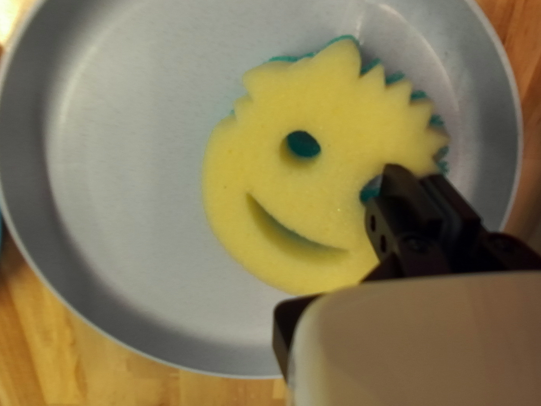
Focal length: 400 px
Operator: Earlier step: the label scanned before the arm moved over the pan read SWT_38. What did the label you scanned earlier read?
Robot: The label read SWT_38.
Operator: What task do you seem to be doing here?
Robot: You seem to be picking up a smiley sponge from a grey pan or placing it there.
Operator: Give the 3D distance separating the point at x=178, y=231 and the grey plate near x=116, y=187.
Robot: About 42 millimeters
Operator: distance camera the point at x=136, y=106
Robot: About 189 millimeters
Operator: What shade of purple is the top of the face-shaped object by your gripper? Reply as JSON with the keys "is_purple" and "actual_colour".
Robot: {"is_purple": false, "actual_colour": "yellow"}
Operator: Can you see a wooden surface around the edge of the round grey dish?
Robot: Yes, a wooden surface is visible around it.
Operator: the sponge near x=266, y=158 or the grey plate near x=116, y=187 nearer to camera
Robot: The sponge
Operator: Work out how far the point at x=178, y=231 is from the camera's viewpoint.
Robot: About 227 millimeters
